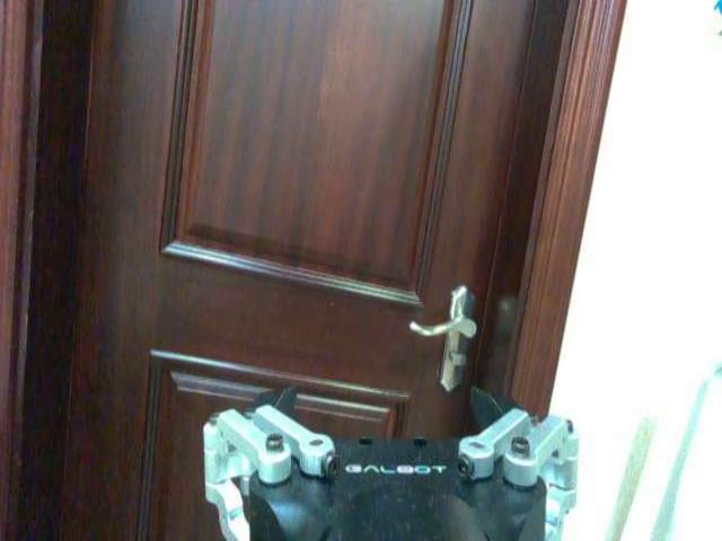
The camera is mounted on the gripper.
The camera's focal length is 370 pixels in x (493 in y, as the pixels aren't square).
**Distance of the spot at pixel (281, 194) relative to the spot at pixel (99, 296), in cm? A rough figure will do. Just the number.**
31

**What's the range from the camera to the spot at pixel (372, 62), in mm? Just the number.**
601

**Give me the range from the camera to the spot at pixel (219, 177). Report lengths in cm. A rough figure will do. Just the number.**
59

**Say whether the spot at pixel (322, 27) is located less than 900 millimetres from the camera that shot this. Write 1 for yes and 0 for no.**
1

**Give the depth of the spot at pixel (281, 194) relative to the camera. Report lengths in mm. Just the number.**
602

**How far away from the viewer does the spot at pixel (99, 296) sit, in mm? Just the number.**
585

